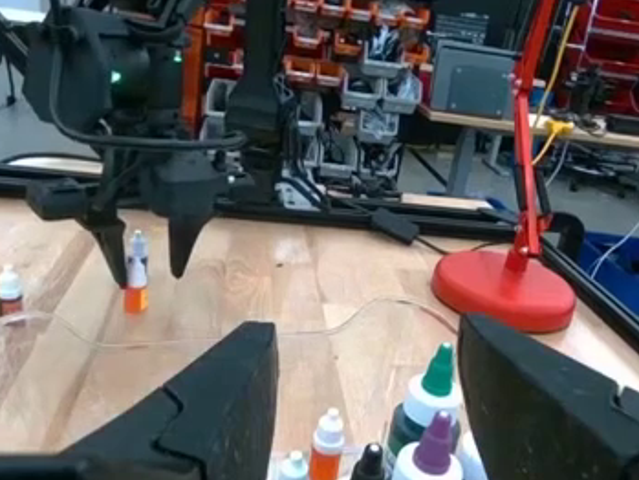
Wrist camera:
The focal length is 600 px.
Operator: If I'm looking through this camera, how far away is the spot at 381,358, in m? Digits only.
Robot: 0.50
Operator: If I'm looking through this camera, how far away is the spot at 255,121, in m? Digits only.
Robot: 0.69
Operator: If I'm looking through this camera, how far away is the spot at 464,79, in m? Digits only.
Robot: 2.25
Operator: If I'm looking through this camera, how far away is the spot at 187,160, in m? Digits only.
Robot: 0.44
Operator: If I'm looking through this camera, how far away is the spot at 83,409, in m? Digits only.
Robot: 0.39
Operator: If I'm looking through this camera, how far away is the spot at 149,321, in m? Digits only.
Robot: 0.50
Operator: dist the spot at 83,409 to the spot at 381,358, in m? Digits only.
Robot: 0.24
